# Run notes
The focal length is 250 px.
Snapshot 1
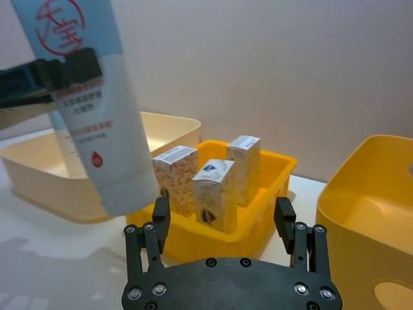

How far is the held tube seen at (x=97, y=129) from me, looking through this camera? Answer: 180 mm
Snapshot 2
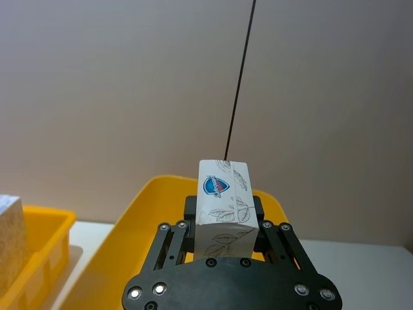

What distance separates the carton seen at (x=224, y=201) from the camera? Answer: 149 mm
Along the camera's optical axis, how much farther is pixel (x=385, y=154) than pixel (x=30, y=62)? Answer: 96 mm
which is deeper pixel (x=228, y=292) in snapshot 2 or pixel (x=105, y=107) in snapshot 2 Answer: pixel (x=105, y=107) in snapshot 2
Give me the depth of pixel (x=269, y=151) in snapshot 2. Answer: 444 mm
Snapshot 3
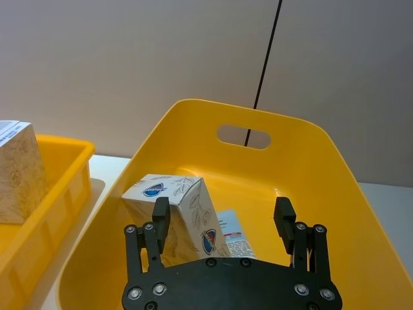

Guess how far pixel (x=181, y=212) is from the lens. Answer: 169 mm
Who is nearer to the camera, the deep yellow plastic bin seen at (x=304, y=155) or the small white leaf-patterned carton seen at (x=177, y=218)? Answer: the small white leaf-patterned carton
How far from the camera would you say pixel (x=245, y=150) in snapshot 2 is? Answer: 440 mm
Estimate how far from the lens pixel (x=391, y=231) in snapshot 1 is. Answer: 367 mm
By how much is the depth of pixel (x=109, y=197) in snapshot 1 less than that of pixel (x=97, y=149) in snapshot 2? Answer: 219 mm
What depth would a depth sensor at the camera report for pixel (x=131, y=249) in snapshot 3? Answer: 137 mm
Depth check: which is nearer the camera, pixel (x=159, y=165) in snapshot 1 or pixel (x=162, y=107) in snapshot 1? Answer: pixel (x=159, y=165) in snapshot 1
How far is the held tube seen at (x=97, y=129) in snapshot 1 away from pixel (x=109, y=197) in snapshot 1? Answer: 56 mm
